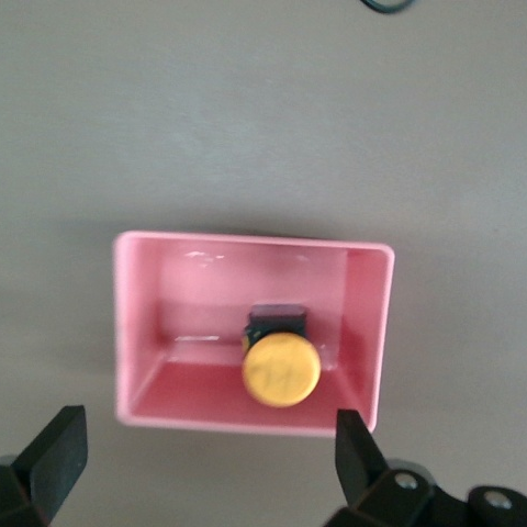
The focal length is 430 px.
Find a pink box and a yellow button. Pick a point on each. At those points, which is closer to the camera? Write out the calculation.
Pink box: at (188, 288), depth ≈ 29.8 cm
Yellow button: at (282, 365), depth ≈ 22.1 cm
Depths: 22.1 < 29.8
Answer: yellow button
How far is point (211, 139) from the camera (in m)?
0.28
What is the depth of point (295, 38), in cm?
26.8
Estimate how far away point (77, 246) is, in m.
0.29
